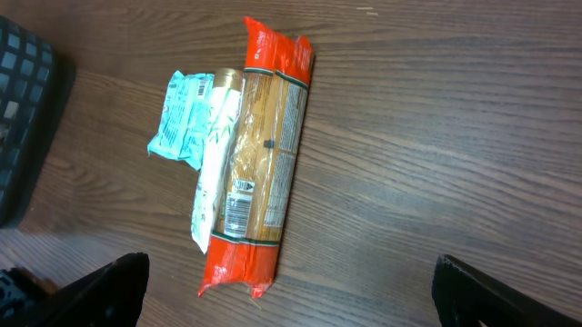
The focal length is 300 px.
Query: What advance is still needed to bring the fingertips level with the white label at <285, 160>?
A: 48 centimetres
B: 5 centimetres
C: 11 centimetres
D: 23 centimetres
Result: D
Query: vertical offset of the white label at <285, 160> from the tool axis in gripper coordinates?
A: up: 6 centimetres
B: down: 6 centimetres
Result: B
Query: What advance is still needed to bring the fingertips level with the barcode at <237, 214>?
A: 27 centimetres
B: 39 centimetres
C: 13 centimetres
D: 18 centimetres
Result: D
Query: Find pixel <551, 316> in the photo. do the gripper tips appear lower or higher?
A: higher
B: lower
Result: A
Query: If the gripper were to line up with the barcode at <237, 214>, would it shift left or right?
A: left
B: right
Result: A
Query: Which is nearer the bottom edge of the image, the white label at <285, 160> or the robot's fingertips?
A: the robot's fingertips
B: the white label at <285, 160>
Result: A
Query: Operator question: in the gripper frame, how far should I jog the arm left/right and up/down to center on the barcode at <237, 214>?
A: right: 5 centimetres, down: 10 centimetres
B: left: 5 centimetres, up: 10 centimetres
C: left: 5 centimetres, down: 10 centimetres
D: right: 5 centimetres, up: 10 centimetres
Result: C
